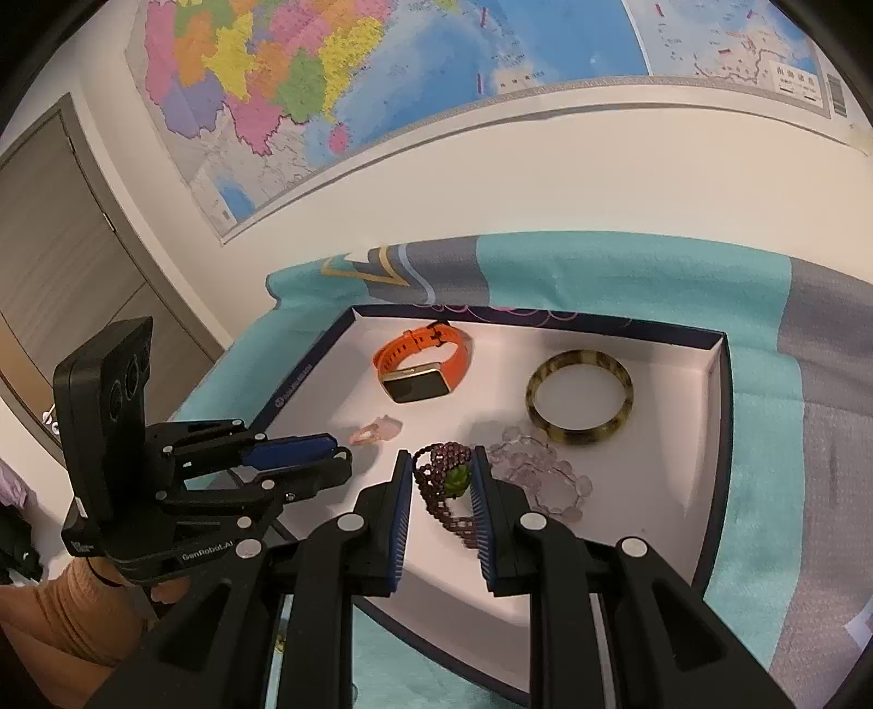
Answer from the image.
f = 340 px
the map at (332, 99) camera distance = 8.6 inches
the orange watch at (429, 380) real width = 2.5 inches
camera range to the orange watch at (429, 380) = 8.3 inches
